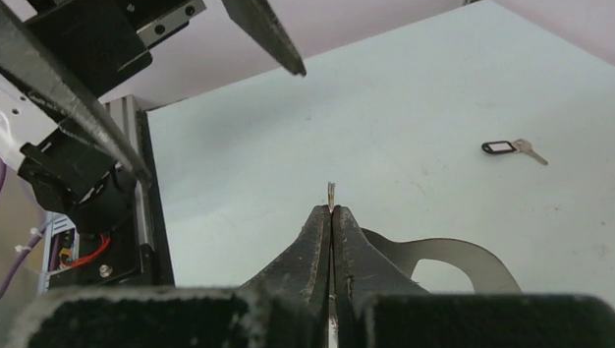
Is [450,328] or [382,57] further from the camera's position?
[382,57]

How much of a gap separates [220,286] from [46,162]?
22.0 cm

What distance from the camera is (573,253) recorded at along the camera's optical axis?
0.42 meters

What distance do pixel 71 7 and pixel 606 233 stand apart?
0.51m

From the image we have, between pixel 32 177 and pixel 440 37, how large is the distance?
0.66 m

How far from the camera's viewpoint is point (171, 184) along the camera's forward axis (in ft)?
2.00

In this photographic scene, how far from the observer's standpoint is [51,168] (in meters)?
0.45

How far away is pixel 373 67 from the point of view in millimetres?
728

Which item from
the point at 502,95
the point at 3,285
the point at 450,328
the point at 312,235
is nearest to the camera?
the point at 450,328

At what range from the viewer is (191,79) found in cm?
81.2

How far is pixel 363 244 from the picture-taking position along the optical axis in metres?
0.10

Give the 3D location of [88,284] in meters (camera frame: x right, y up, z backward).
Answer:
(-0.249, -0.126, -0.500)

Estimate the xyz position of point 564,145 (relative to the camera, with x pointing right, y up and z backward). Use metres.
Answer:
(0.334, 0.038, -0.526)

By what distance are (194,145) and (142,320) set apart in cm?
64.9

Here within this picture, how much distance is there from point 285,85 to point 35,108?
0.38 metres

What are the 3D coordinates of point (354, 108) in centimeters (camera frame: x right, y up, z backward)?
(7.3, 10.2, -65.4)

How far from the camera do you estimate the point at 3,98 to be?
17.06 inches

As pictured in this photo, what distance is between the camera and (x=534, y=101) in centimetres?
59.4

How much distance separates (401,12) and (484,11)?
16.7 centimetres

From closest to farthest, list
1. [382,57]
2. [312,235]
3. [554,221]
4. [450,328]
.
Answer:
1. [450,328]
2. [312,235]
3. [554,221]
4. [382,57]

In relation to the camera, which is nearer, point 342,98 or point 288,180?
point 288,180

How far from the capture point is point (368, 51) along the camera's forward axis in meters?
0.77

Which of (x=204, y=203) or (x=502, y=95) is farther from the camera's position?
(x=502, y=95)
